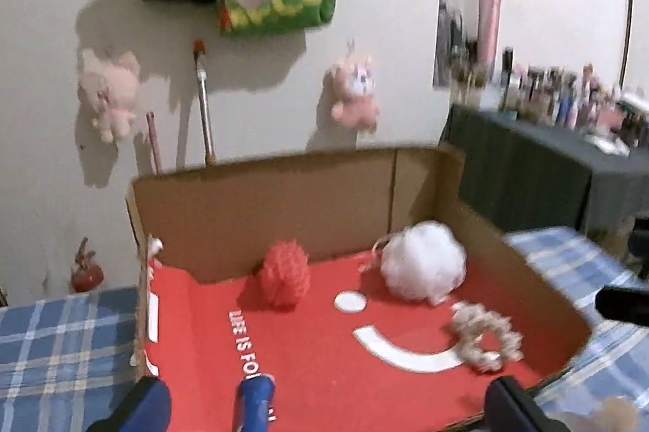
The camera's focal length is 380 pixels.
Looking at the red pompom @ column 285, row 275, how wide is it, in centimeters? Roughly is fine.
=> about 5 cm
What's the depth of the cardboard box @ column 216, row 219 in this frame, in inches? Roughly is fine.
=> about 15 in
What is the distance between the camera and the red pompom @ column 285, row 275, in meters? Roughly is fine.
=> about 0.36 m
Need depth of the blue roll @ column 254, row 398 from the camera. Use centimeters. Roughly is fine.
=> about 28 cm
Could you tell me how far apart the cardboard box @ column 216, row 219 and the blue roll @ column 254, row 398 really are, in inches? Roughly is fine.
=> about 8 in
